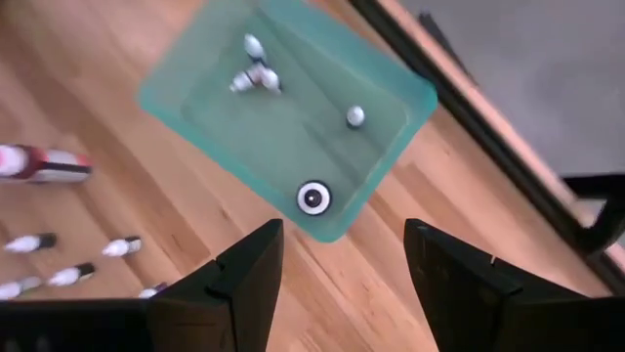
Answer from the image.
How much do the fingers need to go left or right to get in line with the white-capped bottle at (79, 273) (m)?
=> Left by 0.275 metres.
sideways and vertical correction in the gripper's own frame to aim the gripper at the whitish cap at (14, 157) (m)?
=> Left by 0.294 metres, down by 0.031 metres.
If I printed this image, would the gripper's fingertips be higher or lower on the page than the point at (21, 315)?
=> Higher.
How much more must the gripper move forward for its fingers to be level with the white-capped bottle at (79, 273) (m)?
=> Roughly 0.194 metres.
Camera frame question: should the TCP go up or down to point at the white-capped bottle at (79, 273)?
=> Down.
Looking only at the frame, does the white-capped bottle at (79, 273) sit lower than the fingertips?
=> Yes.
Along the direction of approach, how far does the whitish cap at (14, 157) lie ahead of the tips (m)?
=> Roughly 0.185 metres.
